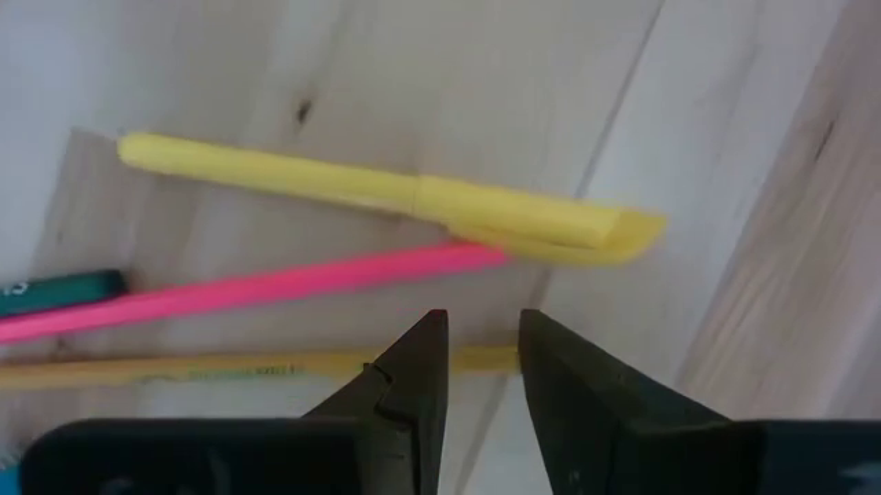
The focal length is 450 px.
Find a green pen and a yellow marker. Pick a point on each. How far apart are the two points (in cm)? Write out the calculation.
Green pen: at (35, 296), depth: about 11.8 cm
Yellow marker: at (560, 231), depth: about 11.2 cm
Offset in the image plane: about 13.9 cm
Depth offset = 11.8 - 11.2 = 0.6 cm
Straight-line distance = sqrt(offset in the image plane^2 + depth offset^2) = sqrt(13.9^2 + 0.6^2) = 13.9 cm
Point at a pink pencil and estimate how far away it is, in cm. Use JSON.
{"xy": [298, 282], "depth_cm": 11.9}
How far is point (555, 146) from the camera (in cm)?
11.8
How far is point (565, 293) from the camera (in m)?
0.12
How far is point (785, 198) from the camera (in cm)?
11.9
